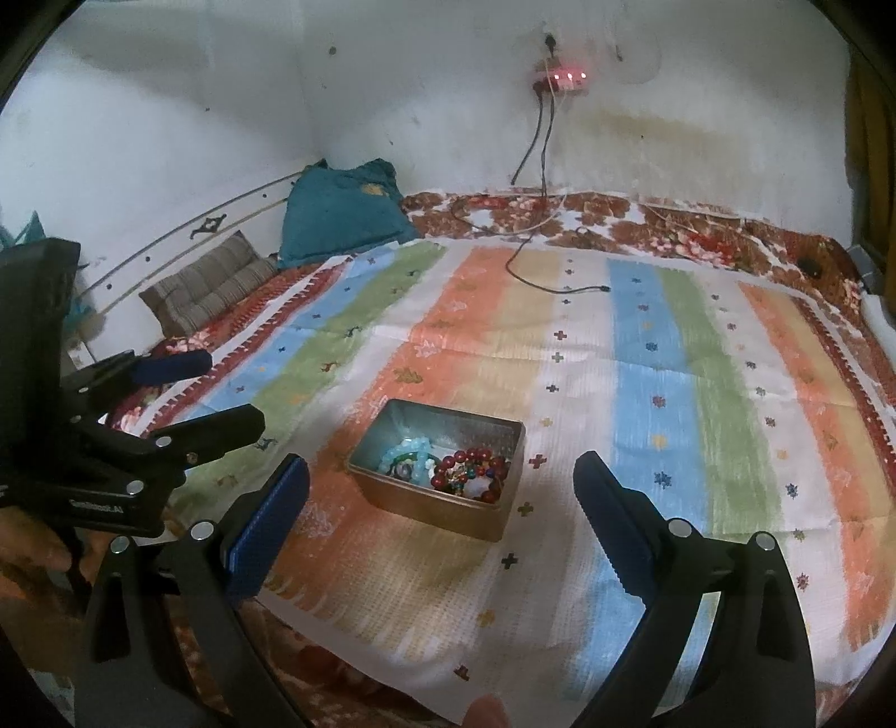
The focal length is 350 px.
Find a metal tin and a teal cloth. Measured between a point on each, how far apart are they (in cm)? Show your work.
Metal tin: pixel (449, 428), depth: about 34.1 cm
Teal cloth: pixel (337, 210), depth: about 92.6 cm
Offset across the image: about 62.6 cm
Depth offset = 92.6 - 34.1 = 58.5 cm
Distance = sqrt(offset across the image^2 + depth offset^2) = sqrt(62.6^2 + 58.5^2) = 85.7 cm
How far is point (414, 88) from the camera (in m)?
0.89
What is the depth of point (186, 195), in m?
0.72
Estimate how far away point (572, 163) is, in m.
0.89
